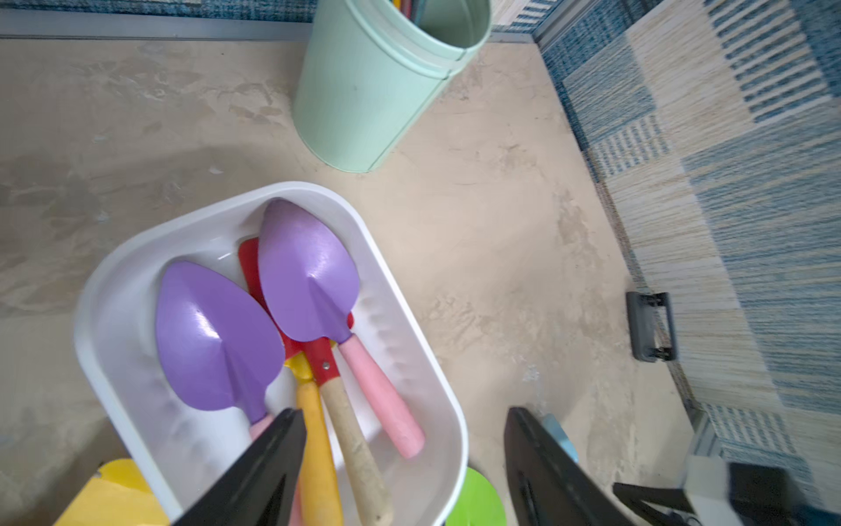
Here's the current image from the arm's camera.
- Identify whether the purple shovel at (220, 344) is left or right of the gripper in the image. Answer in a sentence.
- From the hand's current position, the purple shovel at (220, 344) is to the left.
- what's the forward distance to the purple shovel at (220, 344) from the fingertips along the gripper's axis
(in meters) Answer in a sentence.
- The approach depth from the fingertips to the purple shovel at (220, 344) is about 0.091 m.
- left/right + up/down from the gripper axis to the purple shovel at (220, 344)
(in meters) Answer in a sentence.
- To line the gripper up with the purple shovel at (220, 344) in its own frame, it should move 0.126 m left and 0.053 m down.
